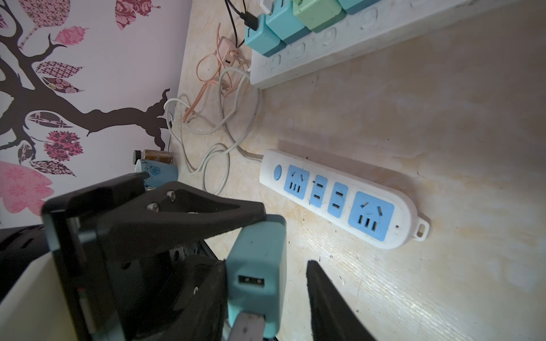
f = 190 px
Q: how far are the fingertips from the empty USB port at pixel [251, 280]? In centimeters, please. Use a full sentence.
The separation between the fingertips and the empty USB port at pixel [251, 280] measures 0.7 centimeters.
